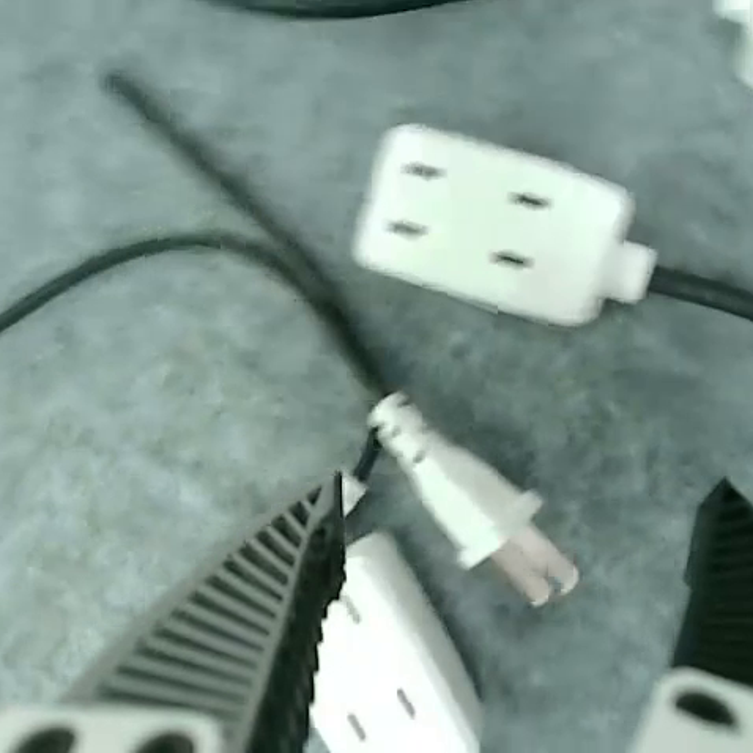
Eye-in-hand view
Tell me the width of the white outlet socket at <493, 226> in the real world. I'd put it at 3.0 centimeters.
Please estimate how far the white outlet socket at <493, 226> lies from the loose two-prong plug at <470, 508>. roughly 5.5 centimeters
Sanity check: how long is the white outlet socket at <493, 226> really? I make the white outlet socket at <493, 226> about 5.9 centimeters.
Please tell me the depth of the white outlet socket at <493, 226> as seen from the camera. The white outlet socket at <493, 226> sits about 13.9 centimeters away.
